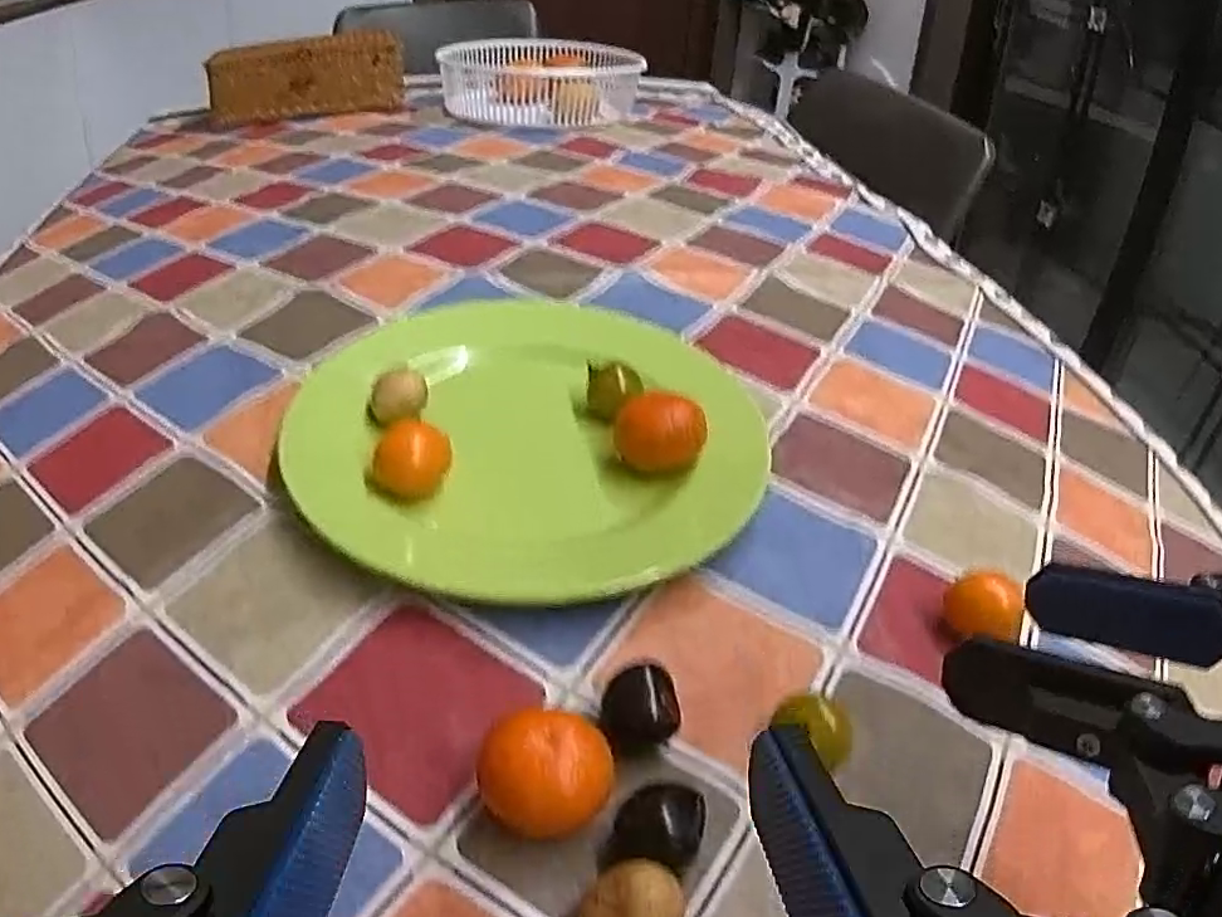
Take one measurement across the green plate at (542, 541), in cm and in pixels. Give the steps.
Physical size ≈ 21.8 cm
Opposite edges: (274, 452), (770, 452)
Apparent size = 770 − 274 = 496 px
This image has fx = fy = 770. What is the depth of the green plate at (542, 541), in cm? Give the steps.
Distance from the camera = focal length × physical size ÷ apparent size = 770 × 21.8 ÷ 496 = 33.8 cm
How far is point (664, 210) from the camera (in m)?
0.613
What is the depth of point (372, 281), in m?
0.486
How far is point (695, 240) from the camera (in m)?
0.564
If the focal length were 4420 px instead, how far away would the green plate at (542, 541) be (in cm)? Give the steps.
Distance from the camera = focal length × physical size ÷ apparent size = 4420 × 21.8 ÷ 496 = 194.3 cm
